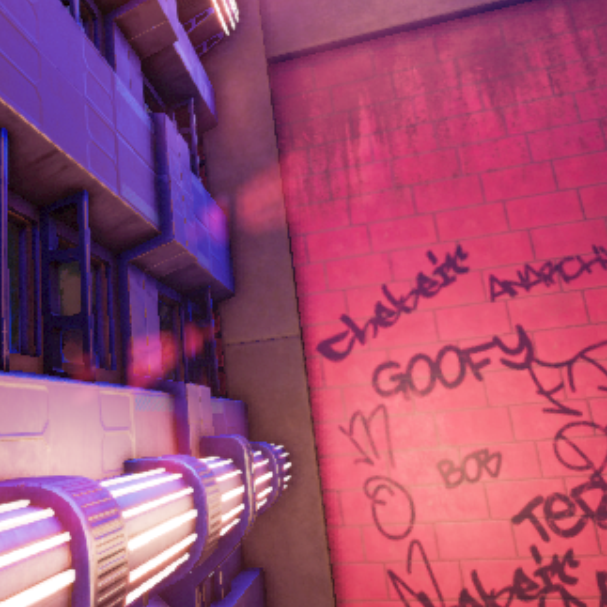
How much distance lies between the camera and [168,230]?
6222 mm

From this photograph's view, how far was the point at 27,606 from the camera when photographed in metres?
2.19

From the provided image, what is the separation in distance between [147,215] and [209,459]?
245 centimetres

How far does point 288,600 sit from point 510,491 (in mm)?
3435

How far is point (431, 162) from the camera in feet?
32.6

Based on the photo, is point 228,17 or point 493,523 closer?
point 493,523

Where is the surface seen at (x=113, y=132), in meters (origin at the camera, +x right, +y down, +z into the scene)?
(-1.74, -1.55, 5.21)

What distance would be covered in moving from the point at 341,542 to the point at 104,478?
18.8 ft

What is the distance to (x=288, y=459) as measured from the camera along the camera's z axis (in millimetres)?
9001

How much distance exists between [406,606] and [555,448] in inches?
118

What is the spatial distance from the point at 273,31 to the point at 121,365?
714 centimetres

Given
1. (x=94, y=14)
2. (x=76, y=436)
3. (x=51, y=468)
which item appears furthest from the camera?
(x=94, y=14)

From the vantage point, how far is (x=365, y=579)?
8937mm

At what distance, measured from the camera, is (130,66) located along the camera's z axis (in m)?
7.19

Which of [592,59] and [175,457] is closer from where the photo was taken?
[175,457]

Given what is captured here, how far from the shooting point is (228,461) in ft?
19.0

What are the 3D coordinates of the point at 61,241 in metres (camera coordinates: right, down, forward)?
(-2.22, -0.56, 5.17)

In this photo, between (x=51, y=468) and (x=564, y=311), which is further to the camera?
(x=564, y=311)

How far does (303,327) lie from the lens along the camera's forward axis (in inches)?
381

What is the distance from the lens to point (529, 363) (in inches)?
363

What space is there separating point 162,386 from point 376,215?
519 cm

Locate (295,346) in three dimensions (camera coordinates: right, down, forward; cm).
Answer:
(-19, 65, 931)

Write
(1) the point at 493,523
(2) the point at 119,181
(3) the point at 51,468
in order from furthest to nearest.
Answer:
(1) the point at 493,523 → (2) the point at 119,181 → (3) the point at 51,468
